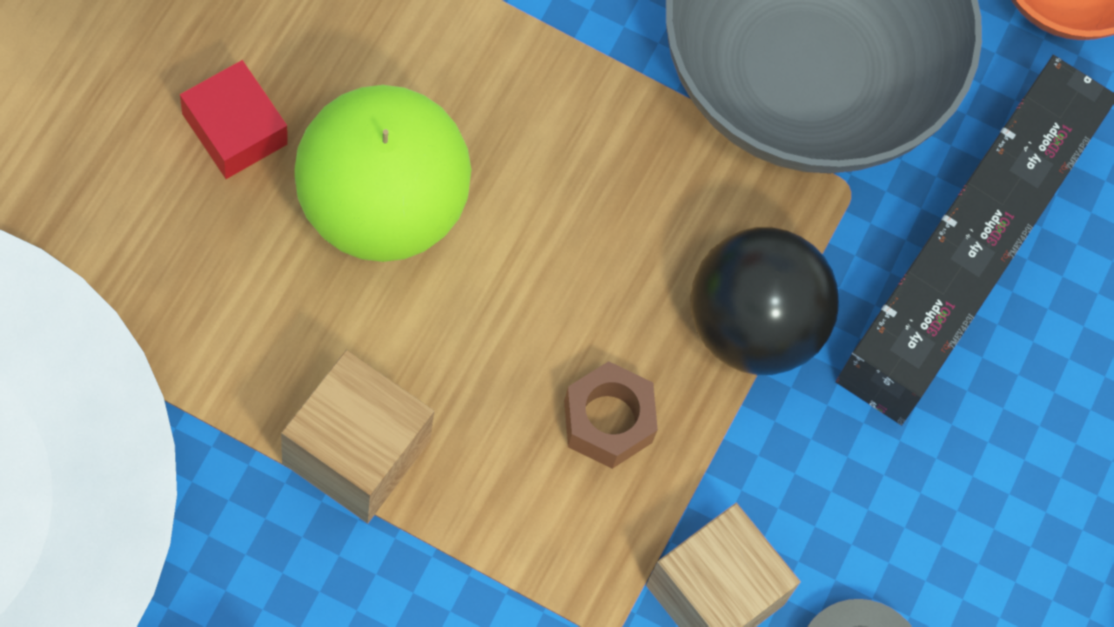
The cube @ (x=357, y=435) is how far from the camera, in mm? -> Roughly 1143 mm.
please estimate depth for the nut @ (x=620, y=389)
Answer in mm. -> Roughly 1197 mm.
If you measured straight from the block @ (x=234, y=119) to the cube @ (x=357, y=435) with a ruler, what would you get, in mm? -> Roughly 170 mm.
